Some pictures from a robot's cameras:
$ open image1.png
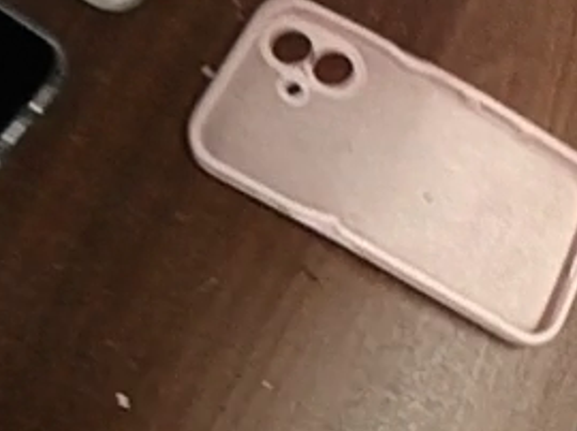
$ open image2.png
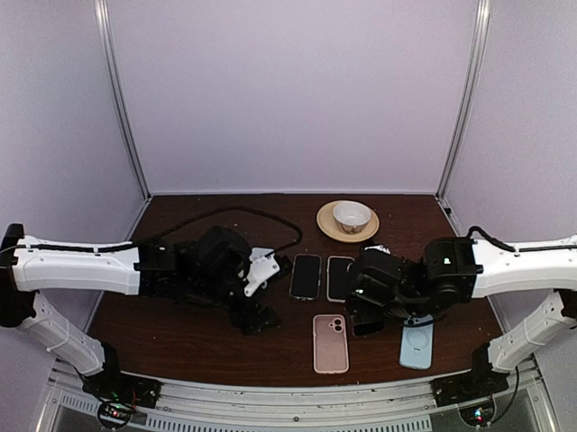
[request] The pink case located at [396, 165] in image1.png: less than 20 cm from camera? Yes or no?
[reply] no
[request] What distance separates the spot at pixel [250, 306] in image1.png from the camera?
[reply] 24.3 cm
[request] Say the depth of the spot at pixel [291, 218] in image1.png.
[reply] 25.2 cm
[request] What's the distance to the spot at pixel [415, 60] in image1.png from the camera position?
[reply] 27.2 cm
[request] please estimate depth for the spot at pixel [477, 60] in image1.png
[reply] 28.1 cm
